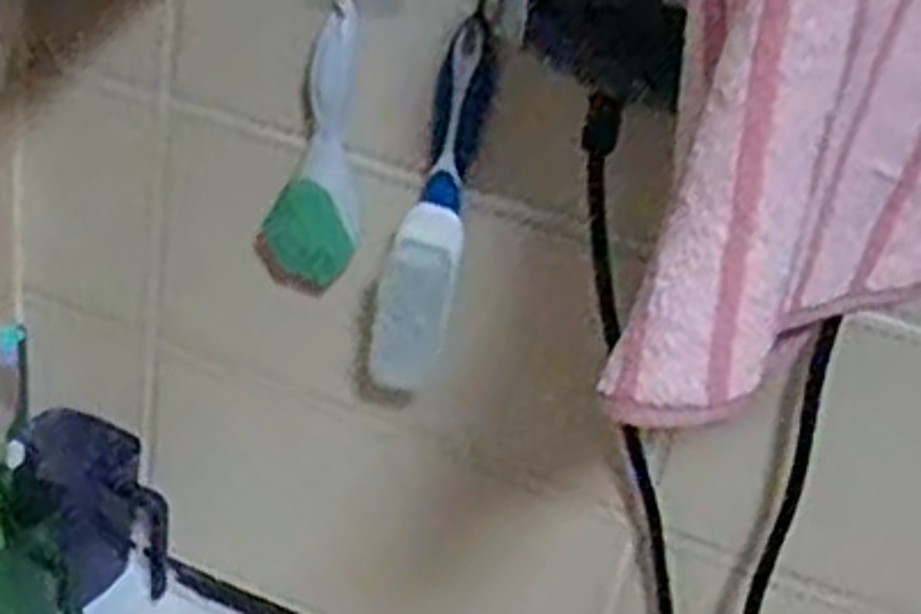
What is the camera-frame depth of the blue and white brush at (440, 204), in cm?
70.1
